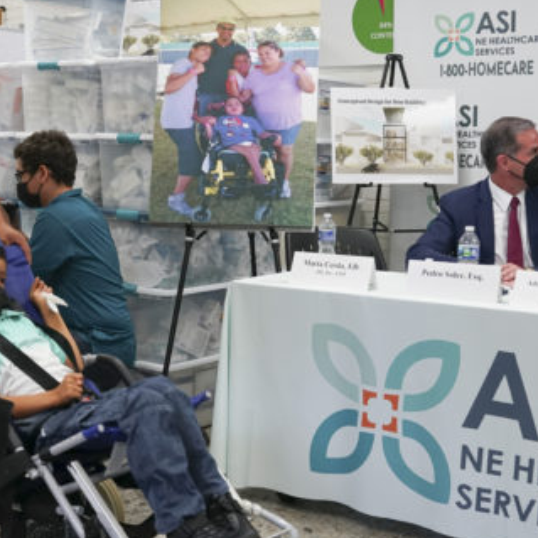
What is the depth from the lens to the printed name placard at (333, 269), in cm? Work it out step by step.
Edge pixels: (290, 266), (374, 275)
True size across the view: about 27.8 cm
Size in the image = sqrt((374 - 290)^2 + (275 - 266)^2) = 84 px
Focal length: about 930 px
Distance = focal length * true size / size in the image = 930 * 27.8 / 84 = 307.8 cm
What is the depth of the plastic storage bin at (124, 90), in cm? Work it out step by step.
Edge pixels: (128, 58), (128, 133)
True size across the view: about 33.3 cm
Size in the image = 133 - 58 = 75 px
Distance = focal length * true size / size in the image = 930 * 33.3 / 75 = 412.9 cm
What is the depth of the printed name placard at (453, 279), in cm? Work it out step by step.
Edge pixels: (406, 276), (501, 285)
True size across the view: about 29.0 cm
Size in the image = sqrt((501 - 406)^2 + (285 - 276)^2) = 95 px
Distance = focal length * true size / size in the image = 930 * 29.0 / 95 = 283.9 cm
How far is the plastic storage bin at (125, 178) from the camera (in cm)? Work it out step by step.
Edge pixels: (125, 134), (125, 211)
True size across the view: about 34.1 cm
Size in the image = 211 - 134 = 77 px
Distance = focal length * true size / size in the image = 930 * 34.1 / 77 = 411.9 cm
